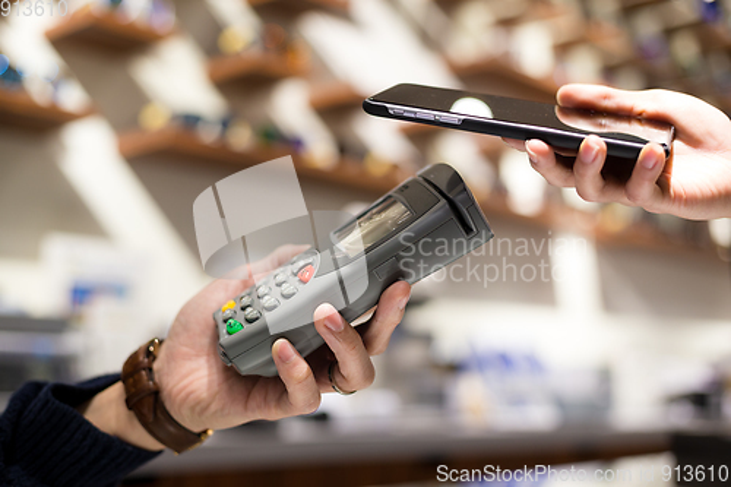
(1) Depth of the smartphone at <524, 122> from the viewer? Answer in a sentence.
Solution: Looking through the camera, the smartphone at <524, 122> is about 47.2 centimeters away.
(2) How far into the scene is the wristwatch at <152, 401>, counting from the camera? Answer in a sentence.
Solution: The range from the camera to the wristwatch at <152, 401> is 53.1 centimeters.
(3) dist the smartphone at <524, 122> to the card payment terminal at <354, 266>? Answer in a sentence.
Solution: The smartphone at <524, 122> and the card payment terminal at <354, 266> sit about 11.2 centimeters from each other.
